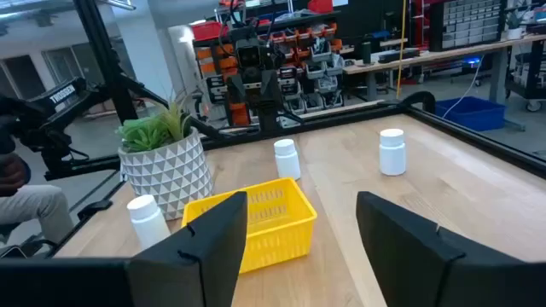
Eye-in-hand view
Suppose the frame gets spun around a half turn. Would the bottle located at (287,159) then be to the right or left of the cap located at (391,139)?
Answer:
Right
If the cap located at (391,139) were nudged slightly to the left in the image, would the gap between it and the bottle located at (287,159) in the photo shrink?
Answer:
Yes
